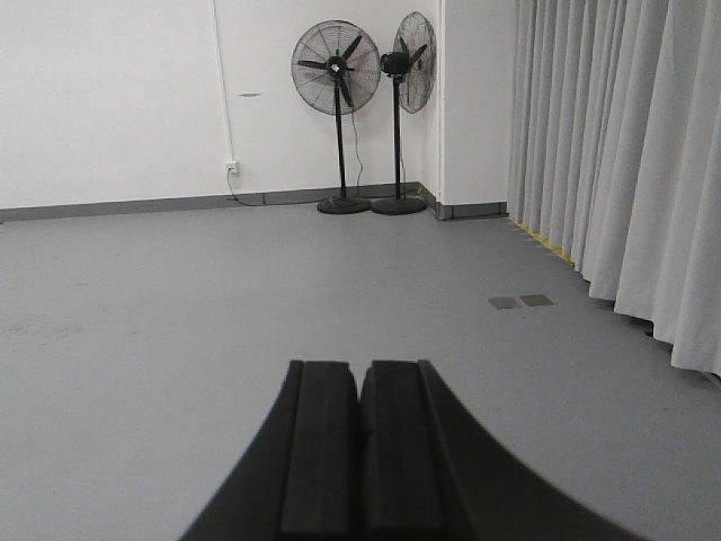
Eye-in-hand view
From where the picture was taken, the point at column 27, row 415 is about 1.78 meters away.
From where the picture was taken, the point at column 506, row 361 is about 1.92 meters away.
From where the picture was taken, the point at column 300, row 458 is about 0.09 meters away.
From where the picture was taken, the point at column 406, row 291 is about 2.53 meters away.
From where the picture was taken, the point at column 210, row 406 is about 1.77 meters away.
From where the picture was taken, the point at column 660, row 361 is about 1.86 meters away.
